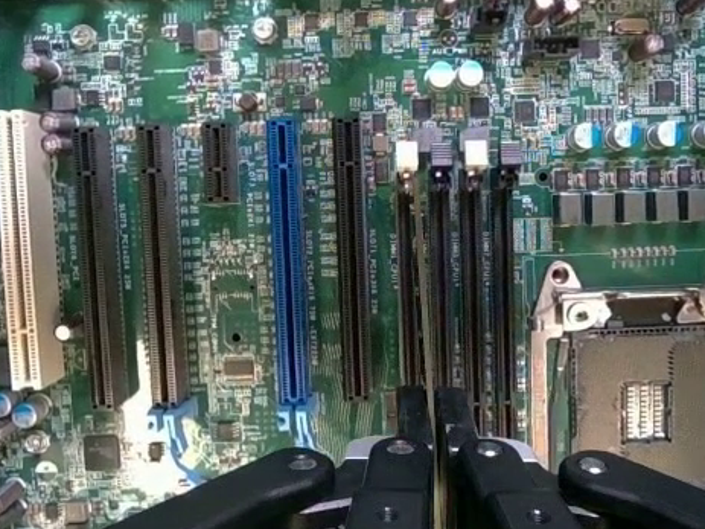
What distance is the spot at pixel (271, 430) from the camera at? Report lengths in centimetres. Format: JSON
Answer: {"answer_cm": 20.6}
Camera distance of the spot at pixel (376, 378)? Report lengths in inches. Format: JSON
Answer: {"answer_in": 8.0}
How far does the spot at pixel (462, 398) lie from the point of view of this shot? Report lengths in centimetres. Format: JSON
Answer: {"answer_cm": 14.9}
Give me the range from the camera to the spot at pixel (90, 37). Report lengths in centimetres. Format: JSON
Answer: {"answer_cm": 19.4}
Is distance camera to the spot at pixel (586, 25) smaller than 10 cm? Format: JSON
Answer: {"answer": false}
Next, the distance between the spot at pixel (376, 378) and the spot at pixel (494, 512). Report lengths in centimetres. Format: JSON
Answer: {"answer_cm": 11.4}
